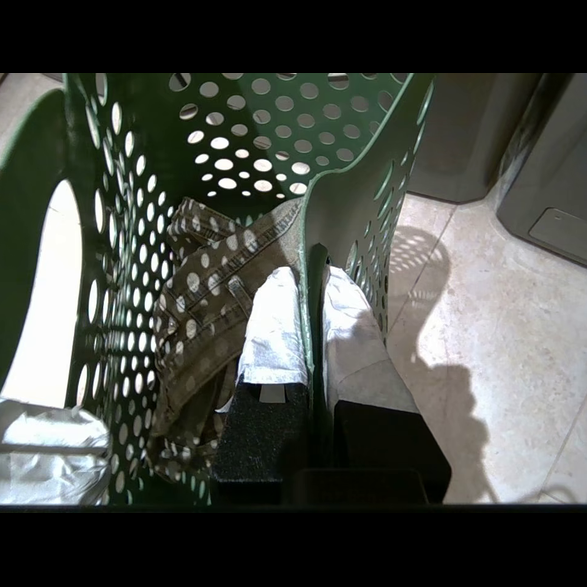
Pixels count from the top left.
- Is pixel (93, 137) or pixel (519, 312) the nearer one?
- Looks like pixel (93, 137).
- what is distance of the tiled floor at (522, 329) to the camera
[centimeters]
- About 73 cm from the camera.
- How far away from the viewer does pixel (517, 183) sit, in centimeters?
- About 64 cm from the camera.
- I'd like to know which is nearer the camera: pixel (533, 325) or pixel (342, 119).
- Pixel (342, 119) is nearer.
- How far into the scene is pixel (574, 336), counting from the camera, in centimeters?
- I'd estimate 71 cm.
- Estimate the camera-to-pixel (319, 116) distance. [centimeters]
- Estimated at 23 cm.
